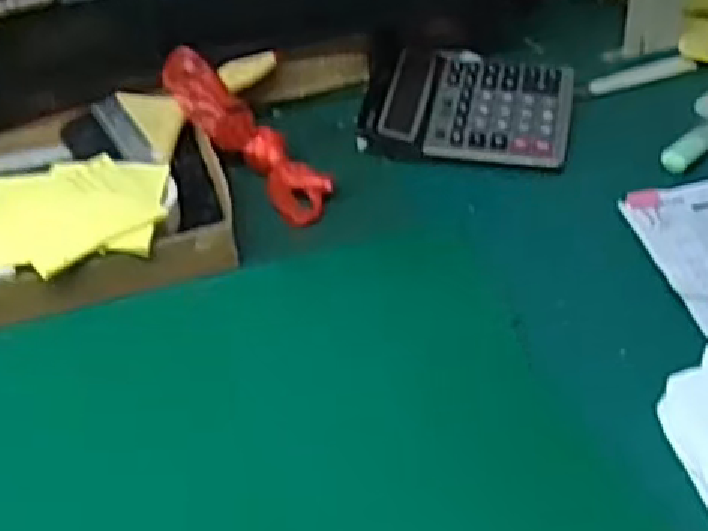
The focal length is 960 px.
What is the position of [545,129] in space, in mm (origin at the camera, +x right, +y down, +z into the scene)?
(173, -123, 875)

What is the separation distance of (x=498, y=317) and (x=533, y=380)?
0.07 m

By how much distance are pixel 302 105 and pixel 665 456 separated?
21.84 inches

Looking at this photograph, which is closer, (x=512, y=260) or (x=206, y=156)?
(x=512, y=260)

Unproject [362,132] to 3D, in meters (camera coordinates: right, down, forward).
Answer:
(0.007, -0.119, 0.869)

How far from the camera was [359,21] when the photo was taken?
3.120 feet

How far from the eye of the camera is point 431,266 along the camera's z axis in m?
0.76

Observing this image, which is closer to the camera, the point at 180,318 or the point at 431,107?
the point at 180,318

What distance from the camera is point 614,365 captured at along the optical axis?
65.3 centimetres

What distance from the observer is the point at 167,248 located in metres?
0.74

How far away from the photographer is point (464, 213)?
0.81 meters

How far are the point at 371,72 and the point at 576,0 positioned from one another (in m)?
0.30

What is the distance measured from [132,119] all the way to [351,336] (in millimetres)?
319

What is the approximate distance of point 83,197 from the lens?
2.514 feet

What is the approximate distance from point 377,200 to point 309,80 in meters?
0.17

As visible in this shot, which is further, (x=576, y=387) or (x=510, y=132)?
(x=510, y=132)

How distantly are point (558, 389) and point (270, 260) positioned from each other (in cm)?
26.3

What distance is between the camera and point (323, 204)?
2.707ft

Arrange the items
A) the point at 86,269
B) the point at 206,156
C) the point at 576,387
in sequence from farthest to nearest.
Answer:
1. the point at 206,156
2. the point at 86,269
3. the point at 576,387

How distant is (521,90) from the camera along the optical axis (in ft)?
3.01

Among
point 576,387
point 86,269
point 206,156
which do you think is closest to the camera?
point 576,387

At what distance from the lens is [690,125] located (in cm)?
87.7

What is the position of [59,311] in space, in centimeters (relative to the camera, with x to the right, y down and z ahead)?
(-22.0, 3.5, 71.5)
